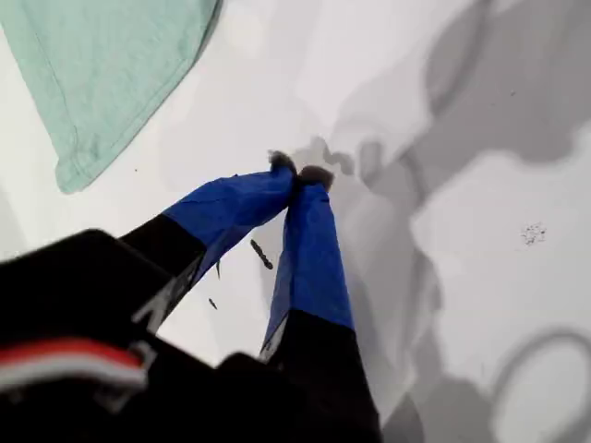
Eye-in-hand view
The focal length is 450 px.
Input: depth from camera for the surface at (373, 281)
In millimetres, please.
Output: 228 millimetres
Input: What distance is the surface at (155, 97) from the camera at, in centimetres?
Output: 25.2 centimetres
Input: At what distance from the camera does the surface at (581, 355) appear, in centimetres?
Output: 18.9 centimetres
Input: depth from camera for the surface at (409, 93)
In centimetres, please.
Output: 18.5 centimetres
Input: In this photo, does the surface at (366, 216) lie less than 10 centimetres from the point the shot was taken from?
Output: No
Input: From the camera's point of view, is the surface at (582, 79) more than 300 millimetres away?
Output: No
